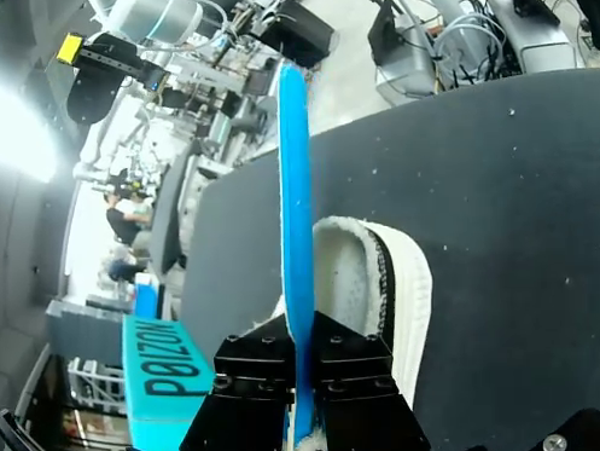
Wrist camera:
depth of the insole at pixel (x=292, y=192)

approximately 9.3 cm

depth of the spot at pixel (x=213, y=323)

approximately 41.0 cm

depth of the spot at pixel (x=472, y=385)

approximately 10.4 cm

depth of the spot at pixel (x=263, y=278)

approximately 30.8 cm

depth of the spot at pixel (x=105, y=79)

approximately 19.5 cm

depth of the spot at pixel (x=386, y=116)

approximately 21.1 cm

